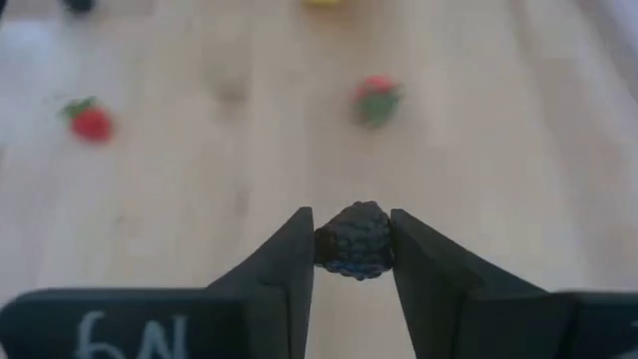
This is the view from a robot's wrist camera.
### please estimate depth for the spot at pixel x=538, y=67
~28.0 cm

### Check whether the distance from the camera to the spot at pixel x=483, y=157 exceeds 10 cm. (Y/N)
Y

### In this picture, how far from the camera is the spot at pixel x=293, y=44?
~28.5 cm

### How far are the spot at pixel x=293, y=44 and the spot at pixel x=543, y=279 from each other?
~26.5 cm

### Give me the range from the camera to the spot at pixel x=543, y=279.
~21.8 cm

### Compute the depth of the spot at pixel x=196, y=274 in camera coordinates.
~21.7 cm

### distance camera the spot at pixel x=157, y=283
~21.4 cm

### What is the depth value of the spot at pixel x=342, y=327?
~20.7 cm

